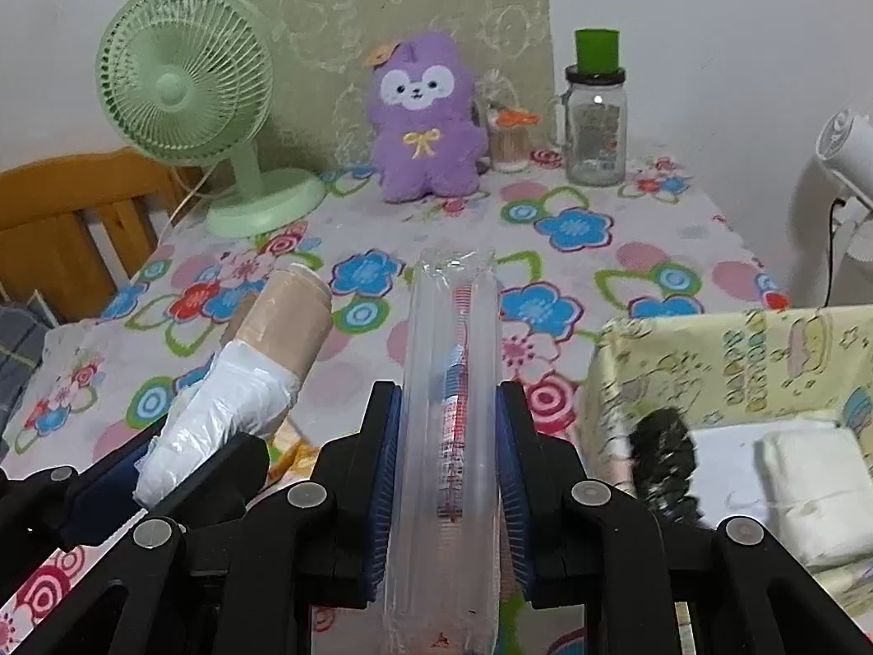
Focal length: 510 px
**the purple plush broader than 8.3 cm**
Yep

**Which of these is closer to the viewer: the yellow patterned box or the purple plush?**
The yellow patterned box

